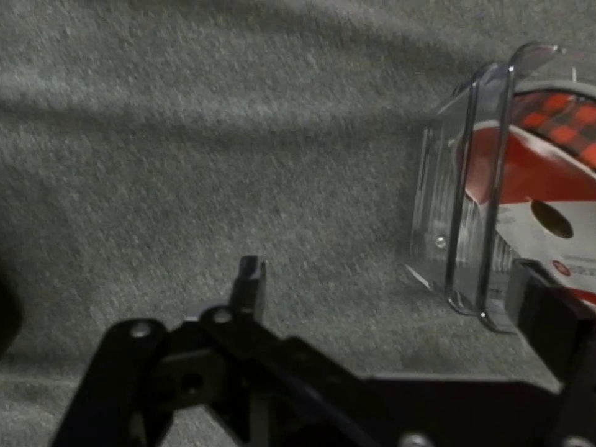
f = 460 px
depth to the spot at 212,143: 23.8 centimetres
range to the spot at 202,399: 11.5 centimetres
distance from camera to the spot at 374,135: 25.1 centimetres
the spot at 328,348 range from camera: 25.5 centimetres
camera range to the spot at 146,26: 23.0 centimetres
